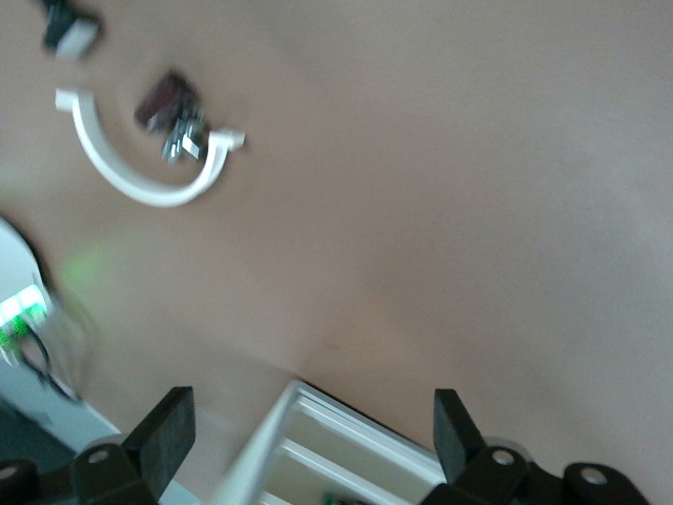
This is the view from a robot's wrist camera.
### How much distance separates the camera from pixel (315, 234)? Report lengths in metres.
Close to 0.434 metres.

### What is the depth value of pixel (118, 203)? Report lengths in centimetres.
Pixel (118, 203) sits about 48.0 centimetres away.

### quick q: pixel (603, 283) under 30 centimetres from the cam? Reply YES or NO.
NO

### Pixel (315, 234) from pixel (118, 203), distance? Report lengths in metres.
It's about 0.245 metres.

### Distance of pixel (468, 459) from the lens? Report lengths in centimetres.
It's 11.3 centimetres away.

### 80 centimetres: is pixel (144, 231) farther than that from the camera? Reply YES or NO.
NO

